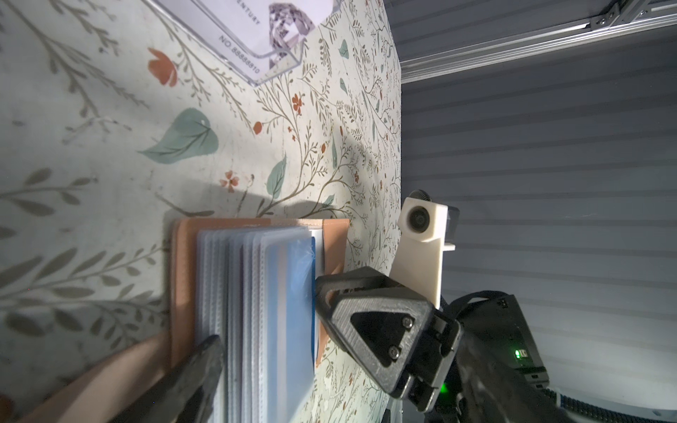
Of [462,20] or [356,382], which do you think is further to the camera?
[462,20]

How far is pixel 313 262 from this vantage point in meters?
0.155

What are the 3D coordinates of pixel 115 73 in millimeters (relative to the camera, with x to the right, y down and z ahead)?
(-75, -43, 79)

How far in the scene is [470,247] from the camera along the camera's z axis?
1.955 feet

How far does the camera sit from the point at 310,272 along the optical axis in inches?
5.82

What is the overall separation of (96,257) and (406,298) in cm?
15.9

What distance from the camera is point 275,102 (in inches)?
6.15

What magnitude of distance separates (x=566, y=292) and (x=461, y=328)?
21.35 inches

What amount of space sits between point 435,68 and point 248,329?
744 millimetres

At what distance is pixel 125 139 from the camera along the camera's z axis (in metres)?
0.082

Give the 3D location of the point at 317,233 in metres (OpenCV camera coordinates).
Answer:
(-0.015, 0.014, 0.163)

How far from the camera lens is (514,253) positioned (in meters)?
0.559

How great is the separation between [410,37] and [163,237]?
2.234 feet

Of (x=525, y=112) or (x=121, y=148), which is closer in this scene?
(x=121, y=148)

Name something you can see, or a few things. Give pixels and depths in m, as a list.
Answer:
- card holder [180,278]: 0.094 m
- counter [109,146]: 0.078 m

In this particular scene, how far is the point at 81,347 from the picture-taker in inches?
2.82

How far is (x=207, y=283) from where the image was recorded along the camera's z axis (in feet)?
0.320

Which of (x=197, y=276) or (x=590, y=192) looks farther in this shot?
(x=590, y=192)
